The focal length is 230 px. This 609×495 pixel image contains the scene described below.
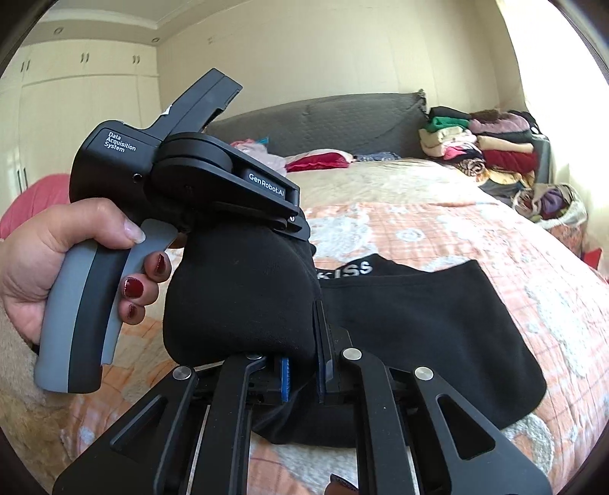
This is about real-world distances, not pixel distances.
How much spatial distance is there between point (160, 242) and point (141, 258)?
1.5cm

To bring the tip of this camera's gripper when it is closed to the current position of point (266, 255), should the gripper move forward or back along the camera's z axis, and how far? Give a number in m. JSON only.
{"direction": "back", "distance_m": 0.030}

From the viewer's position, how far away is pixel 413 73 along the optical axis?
1582 millimetres

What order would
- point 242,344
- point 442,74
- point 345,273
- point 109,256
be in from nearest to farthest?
point 242,344, point 109,256, point 345,273, point 442,74

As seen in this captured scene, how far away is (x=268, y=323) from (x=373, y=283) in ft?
0.811

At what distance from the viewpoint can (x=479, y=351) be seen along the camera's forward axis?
0.157 metres

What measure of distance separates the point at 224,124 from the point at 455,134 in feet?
6.833

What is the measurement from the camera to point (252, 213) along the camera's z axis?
0.110m

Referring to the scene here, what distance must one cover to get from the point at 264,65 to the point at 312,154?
1.263m

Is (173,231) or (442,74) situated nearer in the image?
(173,231)

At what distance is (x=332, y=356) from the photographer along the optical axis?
75 mm

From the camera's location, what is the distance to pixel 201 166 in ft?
0.272

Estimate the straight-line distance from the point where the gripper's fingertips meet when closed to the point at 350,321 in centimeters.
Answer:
13.4

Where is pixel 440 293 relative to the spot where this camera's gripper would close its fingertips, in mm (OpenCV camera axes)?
(170, 18, 123)

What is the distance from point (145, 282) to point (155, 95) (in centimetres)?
318.2

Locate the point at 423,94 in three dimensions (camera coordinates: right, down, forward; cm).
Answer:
(106.8, -137.0, 152.1)

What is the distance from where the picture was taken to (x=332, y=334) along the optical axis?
8.8cm

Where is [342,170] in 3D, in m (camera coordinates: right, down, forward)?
(0.239, -0.477, 1.343)

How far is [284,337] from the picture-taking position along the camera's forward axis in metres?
0.079

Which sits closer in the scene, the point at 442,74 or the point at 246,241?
the point at 246,241

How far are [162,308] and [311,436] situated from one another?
310mm

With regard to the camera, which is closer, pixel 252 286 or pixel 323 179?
pixel 252 286

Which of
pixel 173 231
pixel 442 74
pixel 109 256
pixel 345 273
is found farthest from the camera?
pixel 442 74

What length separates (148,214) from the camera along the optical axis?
0.111 m

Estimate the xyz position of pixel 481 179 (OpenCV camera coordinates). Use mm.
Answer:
(1182, -465, 1160)

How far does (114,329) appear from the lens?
0.317 feet

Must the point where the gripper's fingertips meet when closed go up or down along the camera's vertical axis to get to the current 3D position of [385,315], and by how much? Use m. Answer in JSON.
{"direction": "down", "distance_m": 0.037}
